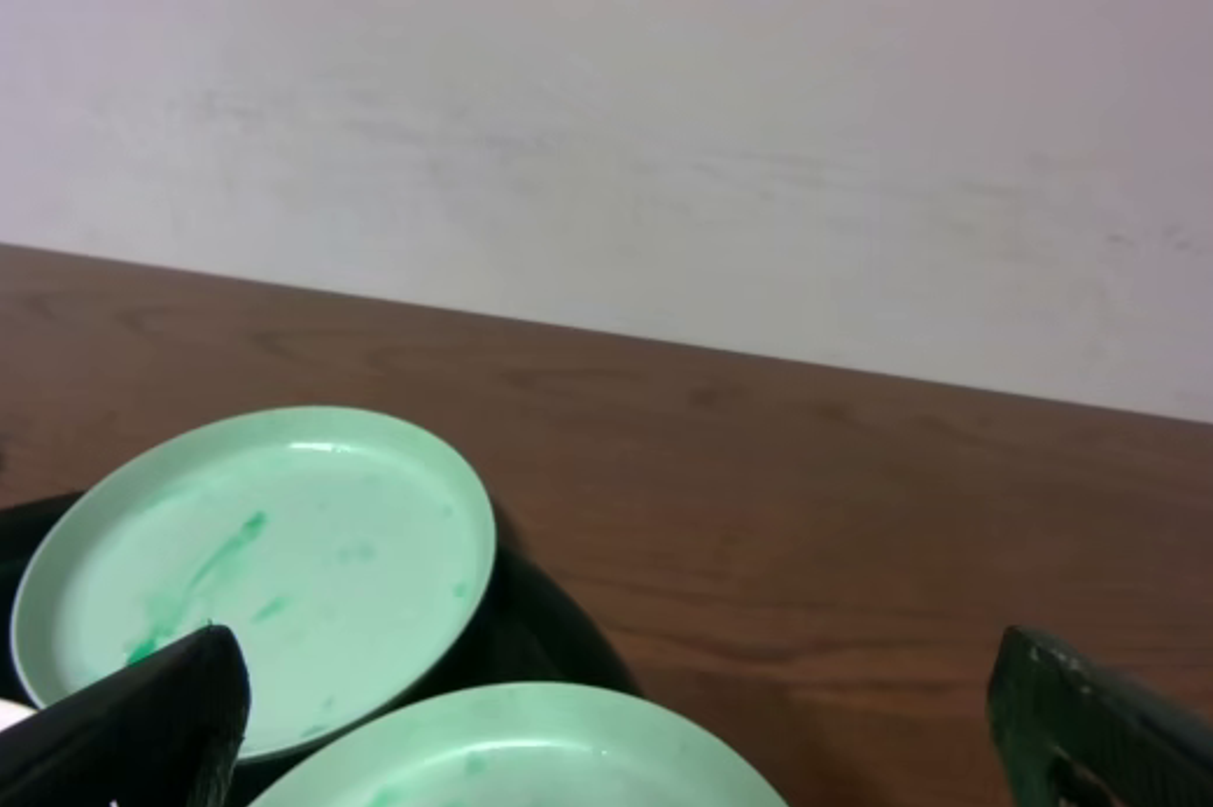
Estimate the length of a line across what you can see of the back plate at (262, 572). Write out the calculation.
Physical span ≈ 17.7 cm
Edge pixels: (61, 519), (464, 629)
Apparent span = √((464 - 61)² + (629 - 519)²) = 418 px
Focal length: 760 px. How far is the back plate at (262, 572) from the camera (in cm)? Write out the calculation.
Distance = focal length · physical span / apparent span = 760 · 17.7 / 418 = 32.2 cm
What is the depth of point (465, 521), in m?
0.34
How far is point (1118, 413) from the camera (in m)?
0.55
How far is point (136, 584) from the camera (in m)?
0.31
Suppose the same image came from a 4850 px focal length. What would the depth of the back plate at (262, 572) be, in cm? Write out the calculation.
Distance = focal length · physical span / apparent span = 4850 · 17.7 / 418 = 205.4 cm
